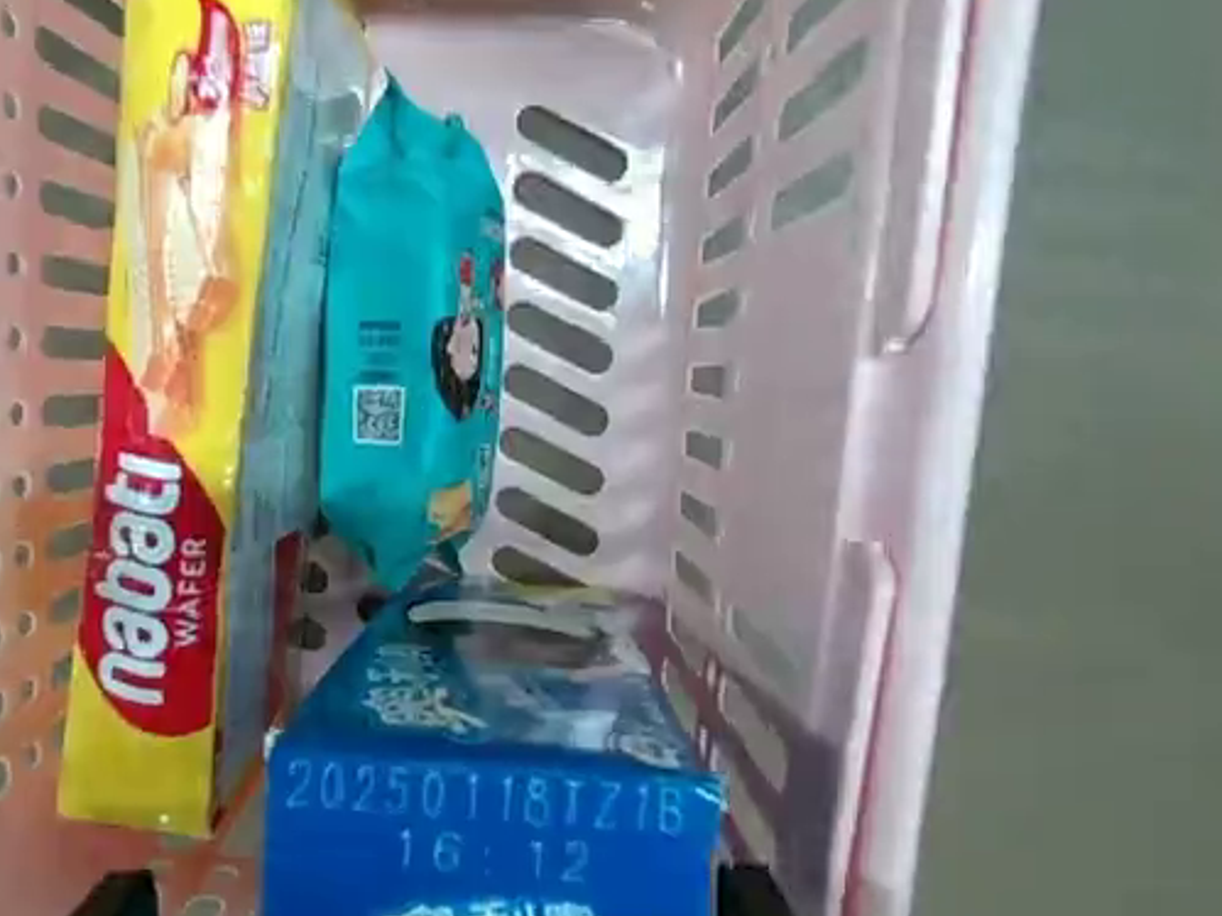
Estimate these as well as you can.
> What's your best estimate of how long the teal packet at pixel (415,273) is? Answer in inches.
About 4.6 inches
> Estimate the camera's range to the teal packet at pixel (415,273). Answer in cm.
About 22.8 centimeters
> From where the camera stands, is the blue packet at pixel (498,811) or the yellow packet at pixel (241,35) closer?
The blue packet
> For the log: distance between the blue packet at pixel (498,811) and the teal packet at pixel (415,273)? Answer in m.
About 0.149 meters
